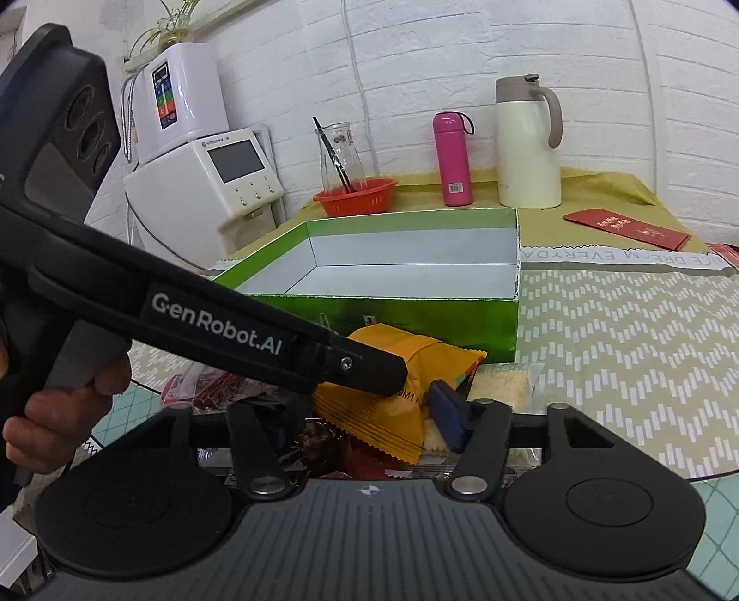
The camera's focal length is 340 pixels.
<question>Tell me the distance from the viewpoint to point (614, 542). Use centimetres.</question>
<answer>Approximately 3.2 centimetres</answer>
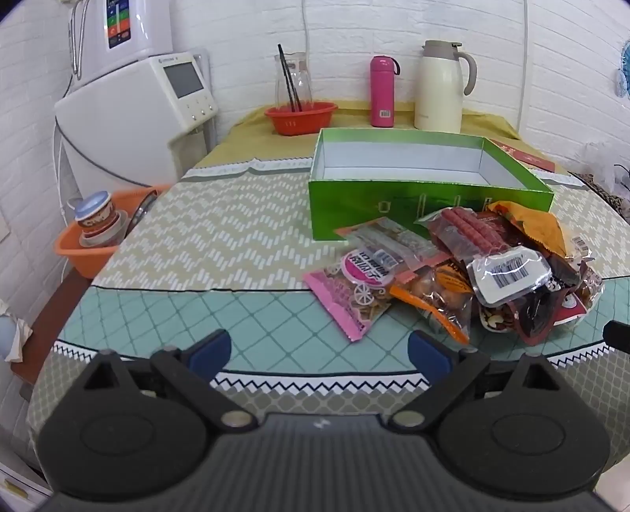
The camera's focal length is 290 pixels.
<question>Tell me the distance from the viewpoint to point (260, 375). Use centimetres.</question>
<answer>Approximately 19.3 centimetres</answer>
